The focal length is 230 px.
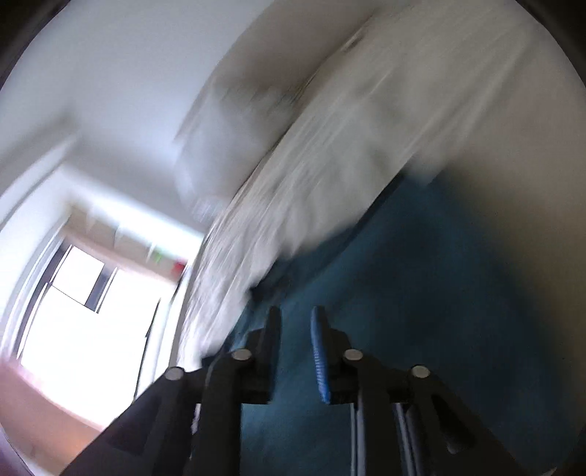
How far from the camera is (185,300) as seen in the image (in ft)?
5.069

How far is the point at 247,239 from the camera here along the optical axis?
23.19 inches

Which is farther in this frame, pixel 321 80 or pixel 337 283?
pixel 321 80

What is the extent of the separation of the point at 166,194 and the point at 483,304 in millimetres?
2523

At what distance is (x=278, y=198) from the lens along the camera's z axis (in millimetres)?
525

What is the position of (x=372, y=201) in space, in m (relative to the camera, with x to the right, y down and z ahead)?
(0.086, -0.058, 0.233)

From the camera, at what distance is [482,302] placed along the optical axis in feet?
0.300

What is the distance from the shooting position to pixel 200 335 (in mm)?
577

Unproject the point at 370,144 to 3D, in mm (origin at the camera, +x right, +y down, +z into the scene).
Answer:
(111, -160, 287)

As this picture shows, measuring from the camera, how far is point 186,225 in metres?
2.023

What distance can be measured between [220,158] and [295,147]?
19.00 inches

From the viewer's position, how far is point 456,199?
13.5 cm

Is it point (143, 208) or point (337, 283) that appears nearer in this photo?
point (337, 283)

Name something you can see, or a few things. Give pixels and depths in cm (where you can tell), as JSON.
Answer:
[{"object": "window", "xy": [84, 318]}, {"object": "sweater", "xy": [421, 293], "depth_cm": 13.3}]

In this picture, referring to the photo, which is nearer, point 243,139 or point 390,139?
point 390,139

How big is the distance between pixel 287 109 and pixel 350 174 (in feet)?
3.271

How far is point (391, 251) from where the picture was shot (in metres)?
0.170

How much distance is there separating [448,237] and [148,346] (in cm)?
259.0
